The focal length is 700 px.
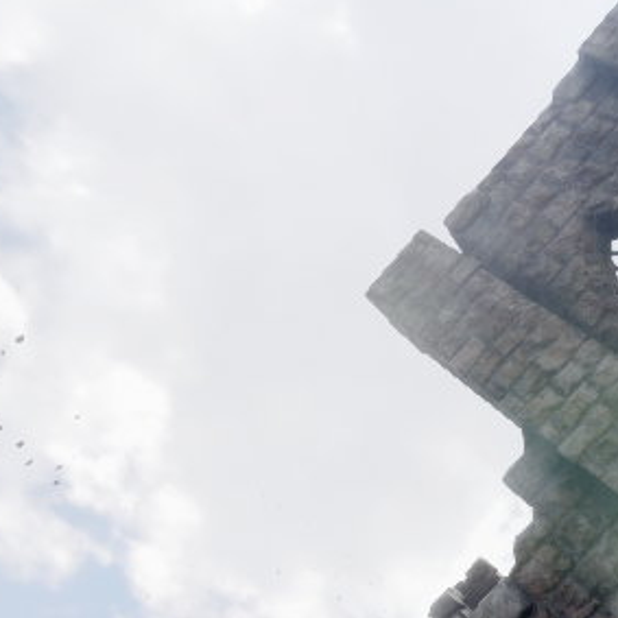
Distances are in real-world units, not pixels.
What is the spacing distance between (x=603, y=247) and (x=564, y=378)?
2268 millimetres

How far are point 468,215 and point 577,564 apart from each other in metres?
5.48

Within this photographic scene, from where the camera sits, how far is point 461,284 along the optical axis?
32.2 feet

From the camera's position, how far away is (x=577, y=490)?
7.78 m

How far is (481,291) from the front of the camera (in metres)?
9.59

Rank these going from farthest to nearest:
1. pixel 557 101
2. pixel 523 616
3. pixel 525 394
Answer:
pixel 557 101
pixel 525 394
pixel 523 616

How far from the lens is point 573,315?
8987mm

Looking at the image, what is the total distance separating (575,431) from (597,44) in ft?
19.5

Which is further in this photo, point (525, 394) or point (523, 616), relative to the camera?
point (525, 394)

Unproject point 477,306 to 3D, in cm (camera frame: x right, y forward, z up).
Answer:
(236, 950, -2)

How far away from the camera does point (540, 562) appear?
24.9 ft

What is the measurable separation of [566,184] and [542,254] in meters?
1.13

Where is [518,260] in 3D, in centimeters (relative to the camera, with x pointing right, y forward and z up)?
(303, 989, 62)

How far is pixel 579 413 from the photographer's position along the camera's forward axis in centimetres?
790

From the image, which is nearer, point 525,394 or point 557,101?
point 525,394

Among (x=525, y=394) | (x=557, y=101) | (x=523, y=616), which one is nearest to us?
(x=523, y=616)

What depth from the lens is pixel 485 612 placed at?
7566 millimetres

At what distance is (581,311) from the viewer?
8.95 meters

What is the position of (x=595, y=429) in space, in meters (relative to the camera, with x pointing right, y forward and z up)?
(3.36, 7.68, -1.40)

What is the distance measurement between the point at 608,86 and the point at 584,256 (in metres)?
2.85

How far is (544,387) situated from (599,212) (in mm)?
2815

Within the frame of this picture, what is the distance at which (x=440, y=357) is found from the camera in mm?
9848
